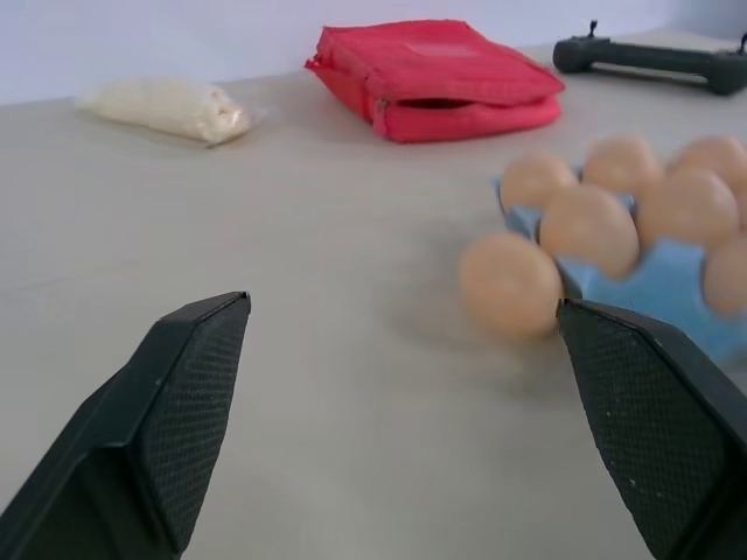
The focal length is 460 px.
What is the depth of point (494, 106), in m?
0.39
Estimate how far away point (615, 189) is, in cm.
23.1
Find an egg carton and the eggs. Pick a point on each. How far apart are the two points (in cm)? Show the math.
Egg carton: at (654, 281), depth ≈ 17.6 cm
Eggs: at (510, 284), depth ≈ 17.3 cm
Difference across the image ≈ 5.7 cm
Depth difference = 17.6 − 17.3 = 0.3 cm
Straight-line distance = √(difference across the image² + depth difference²) = √(5.7² + 0.3²) = 5.7 cm
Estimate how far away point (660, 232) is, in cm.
19.7
